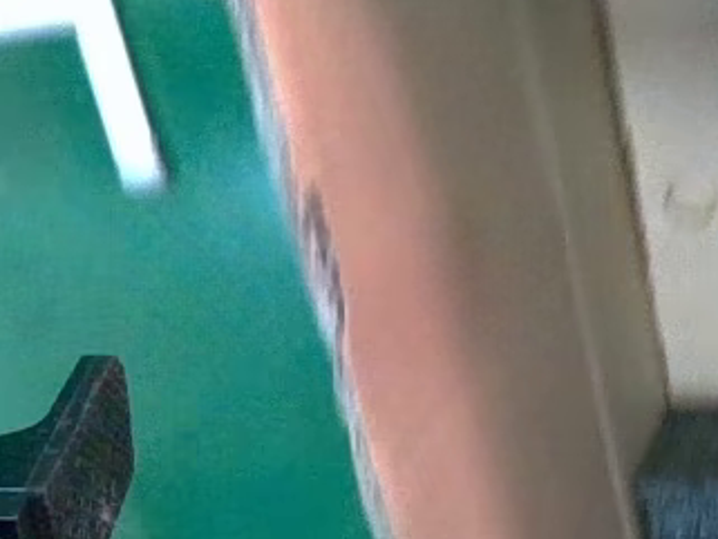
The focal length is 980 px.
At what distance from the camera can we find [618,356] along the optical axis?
1.212 ft

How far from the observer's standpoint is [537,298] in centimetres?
31.8

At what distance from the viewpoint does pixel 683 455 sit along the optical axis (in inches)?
14.57

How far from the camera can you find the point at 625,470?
36.6 cm

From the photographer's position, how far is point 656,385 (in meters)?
0.40

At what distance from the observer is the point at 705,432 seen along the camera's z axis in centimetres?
38.1

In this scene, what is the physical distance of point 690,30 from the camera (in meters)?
0.37

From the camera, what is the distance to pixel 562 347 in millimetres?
332
